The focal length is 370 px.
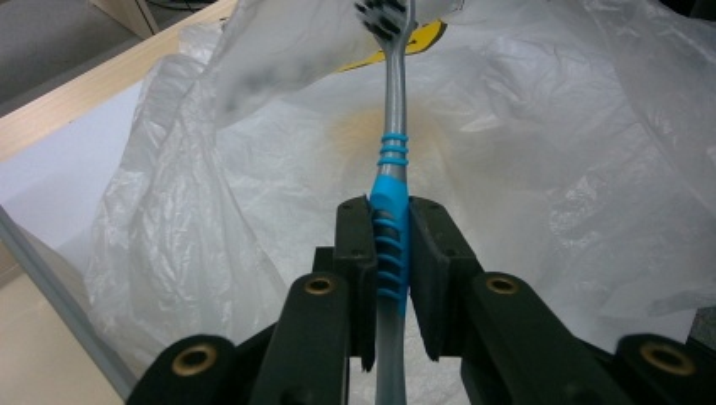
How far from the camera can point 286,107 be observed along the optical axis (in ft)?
1.143

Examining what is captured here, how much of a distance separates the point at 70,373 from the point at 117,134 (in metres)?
0.211

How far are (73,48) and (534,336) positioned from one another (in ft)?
6.991

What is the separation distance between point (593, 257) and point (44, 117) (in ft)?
1.734

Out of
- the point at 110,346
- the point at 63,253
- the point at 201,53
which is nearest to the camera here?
the point at 110,346

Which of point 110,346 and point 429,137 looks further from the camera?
point 429,137

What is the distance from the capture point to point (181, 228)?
0.117 meters

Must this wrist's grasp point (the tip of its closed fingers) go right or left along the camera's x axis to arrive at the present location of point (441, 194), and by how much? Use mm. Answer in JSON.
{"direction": "right", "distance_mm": 57}

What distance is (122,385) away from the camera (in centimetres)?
14.6

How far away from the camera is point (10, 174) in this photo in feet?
1.038

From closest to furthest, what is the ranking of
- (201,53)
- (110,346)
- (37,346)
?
(110,346) → (37,346) → (201,53)

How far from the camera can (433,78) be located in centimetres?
35.6

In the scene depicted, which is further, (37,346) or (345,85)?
(345,85)

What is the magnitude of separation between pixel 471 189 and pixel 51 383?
309 millimetres

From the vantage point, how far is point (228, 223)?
119 millimetres

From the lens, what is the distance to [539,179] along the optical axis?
294 millimetres

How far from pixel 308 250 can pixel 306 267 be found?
13 millimetres

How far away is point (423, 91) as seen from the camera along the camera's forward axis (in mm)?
349

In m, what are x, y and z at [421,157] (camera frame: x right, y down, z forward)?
(0.054, -0.038, 0.310)

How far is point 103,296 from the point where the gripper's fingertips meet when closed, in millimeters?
144

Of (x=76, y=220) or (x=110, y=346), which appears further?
(x=76, y=220)

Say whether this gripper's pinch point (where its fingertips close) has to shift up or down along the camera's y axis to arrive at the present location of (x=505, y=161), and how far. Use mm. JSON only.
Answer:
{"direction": "up", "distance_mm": 43}

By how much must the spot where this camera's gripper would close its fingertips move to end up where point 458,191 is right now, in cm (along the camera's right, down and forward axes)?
(7.0, -1.7, 17.7)

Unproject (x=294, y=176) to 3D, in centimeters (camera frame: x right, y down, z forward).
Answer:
(-5.2, -2.2, 30.3)

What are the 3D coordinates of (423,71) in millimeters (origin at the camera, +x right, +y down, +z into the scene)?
(65, -131, 363)

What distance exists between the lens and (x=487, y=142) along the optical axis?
1.035 feet

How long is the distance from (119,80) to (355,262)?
18.22 inches
